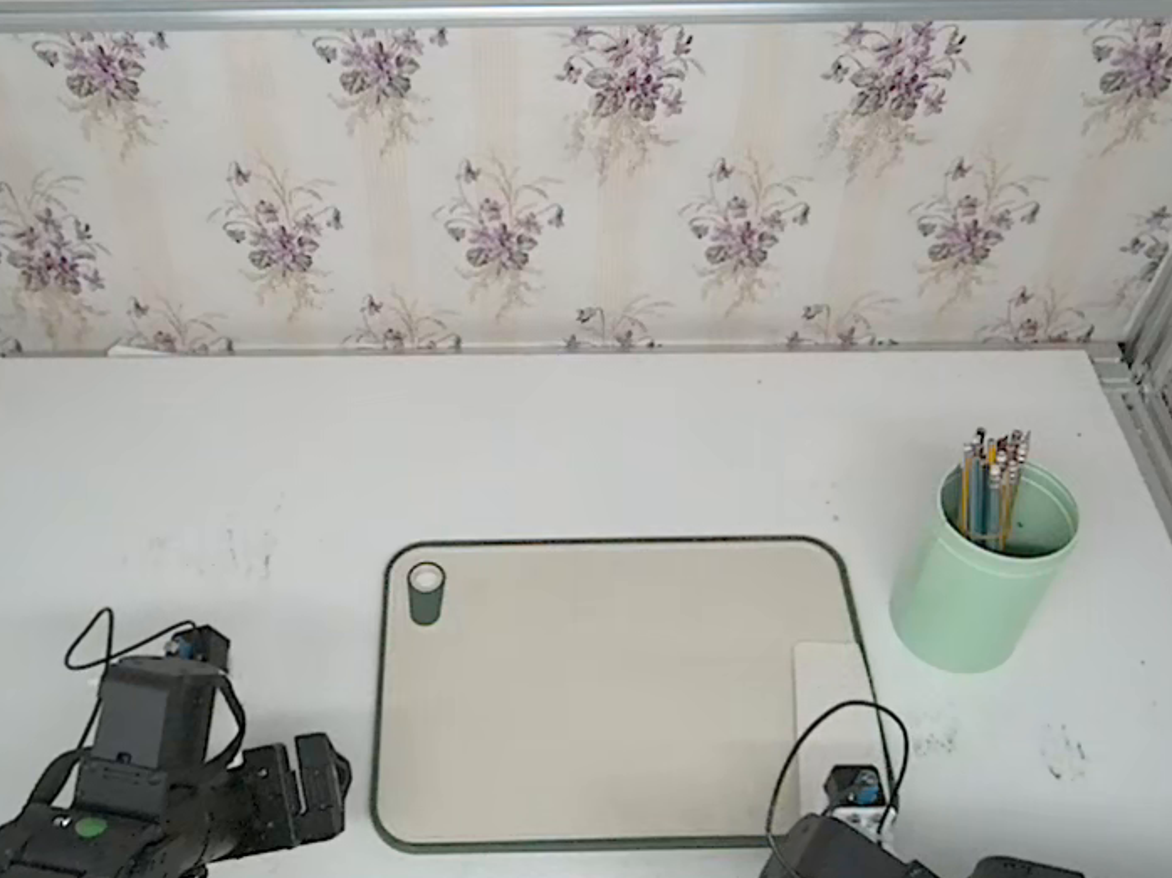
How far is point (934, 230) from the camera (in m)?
1.18
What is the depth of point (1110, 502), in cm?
113.2
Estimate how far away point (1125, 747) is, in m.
0.96
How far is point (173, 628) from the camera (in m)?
0.82
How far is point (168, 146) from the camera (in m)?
1.10
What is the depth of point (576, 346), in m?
1.27
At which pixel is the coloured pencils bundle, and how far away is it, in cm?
(991, 464), 90.7 cm
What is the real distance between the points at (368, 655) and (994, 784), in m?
0.50
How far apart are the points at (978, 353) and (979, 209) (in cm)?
16.8
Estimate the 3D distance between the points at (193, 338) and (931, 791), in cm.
81.4
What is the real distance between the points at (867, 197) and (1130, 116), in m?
0.23
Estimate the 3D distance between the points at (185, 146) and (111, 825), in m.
0.68
